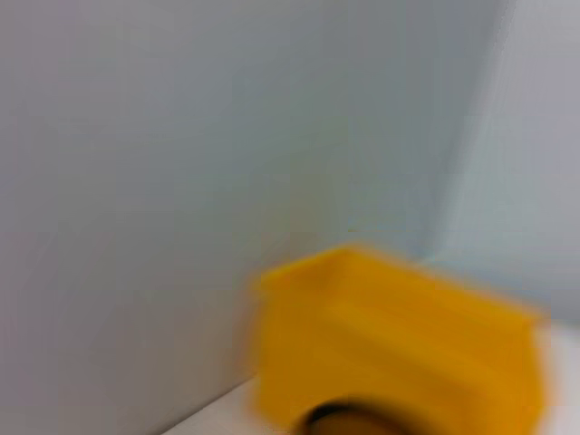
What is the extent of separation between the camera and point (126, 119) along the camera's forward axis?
0.330 meters

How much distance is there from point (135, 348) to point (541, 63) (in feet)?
2.087

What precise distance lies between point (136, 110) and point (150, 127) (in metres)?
0.017

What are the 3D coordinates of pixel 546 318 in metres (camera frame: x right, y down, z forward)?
(0.375, 0.142, 0.798)

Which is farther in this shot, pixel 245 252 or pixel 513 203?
pixel 513 203

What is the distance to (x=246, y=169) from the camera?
0.441 metres

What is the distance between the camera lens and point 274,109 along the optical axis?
441 millimetres

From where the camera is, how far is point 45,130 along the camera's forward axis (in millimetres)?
292

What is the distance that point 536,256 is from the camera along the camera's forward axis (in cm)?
79.0

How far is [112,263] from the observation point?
0.358 metres

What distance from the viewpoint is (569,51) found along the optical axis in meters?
0.723

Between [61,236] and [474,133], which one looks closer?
[61,236]

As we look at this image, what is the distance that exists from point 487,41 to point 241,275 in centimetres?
50.6

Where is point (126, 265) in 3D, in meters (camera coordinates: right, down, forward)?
(-0.105, 0.031, 0.369)

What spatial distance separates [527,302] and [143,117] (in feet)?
2.186

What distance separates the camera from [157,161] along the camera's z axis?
361mm

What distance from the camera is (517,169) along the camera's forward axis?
30.55 inches

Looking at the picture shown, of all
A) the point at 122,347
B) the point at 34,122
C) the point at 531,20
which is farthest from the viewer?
the point at 531,20

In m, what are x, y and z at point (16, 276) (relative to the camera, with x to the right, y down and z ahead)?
(-0.147, 0.032, 0.306)

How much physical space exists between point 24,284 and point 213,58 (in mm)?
184

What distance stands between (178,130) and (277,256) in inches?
7.53

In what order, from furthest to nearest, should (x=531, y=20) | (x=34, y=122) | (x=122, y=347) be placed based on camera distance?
1. (x=531, y=20)
2. (x=122, y=347)
3. (x=34, y=122)

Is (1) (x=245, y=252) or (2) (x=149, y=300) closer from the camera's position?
(2) (x=149, y=300)
